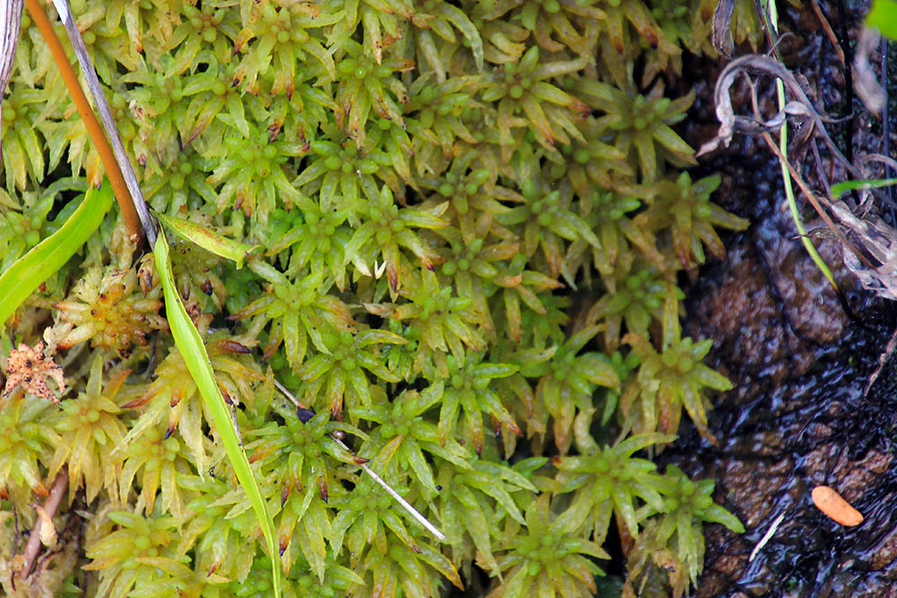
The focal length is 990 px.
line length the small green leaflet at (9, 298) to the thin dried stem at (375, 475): 5.8 cm
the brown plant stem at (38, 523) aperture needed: 0.2 cm
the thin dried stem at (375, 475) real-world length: 3.3 cm
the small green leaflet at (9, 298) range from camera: 13.6 cm
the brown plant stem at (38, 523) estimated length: 1.8 cm
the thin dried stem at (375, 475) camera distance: 14.8 cm
